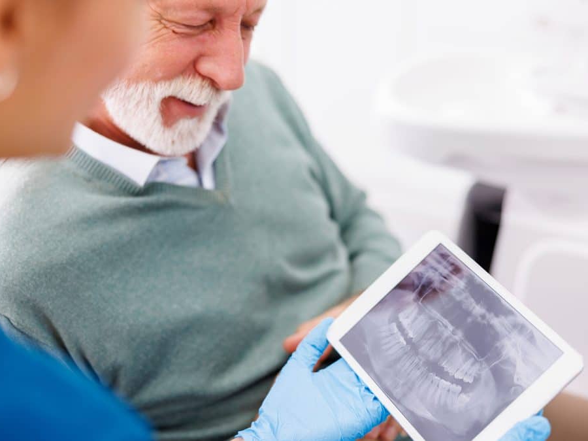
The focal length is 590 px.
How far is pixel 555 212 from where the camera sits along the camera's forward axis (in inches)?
53.6

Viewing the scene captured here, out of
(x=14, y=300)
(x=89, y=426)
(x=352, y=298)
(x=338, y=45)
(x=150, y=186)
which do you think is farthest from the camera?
(x=338, y=45)

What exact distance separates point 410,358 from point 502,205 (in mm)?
638

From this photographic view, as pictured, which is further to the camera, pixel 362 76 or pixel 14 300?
pixel 362 76

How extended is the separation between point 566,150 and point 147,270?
29.6 inches

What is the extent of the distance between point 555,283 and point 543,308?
0.06 metres

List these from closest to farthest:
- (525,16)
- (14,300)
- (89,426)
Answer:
1. (89,426)
2. (14,300)
3. (525,16)

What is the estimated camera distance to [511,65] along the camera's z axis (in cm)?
133

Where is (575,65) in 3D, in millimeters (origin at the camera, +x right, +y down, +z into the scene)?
(602, -331, 1274)

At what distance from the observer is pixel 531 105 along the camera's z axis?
1.24 meters

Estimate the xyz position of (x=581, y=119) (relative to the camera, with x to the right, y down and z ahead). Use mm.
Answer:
(559, -197, 1160)

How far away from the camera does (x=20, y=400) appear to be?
35 centimetres

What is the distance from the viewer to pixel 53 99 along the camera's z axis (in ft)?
1.28

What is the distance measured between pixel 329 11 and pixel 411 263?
3.63 feet

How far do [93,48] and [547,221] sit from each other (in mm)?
1227

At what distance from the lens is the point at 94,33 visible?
384 mm

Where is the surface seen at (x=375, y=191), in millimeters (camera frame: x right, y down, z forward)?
(253, -92, 1845)

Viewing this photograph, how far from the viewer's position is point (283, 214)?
0.97 metres

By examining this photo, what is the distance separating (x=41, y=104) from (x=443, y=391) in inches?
20.1

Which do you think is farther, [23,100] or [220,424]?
[220,424]

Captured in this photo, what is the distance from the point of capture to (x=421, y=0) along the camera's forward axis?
1485 millimetres

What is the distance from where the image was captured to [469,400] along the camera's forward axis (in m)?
0.65

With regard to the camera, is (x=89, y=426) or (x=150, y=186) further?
(x=150, y=186)
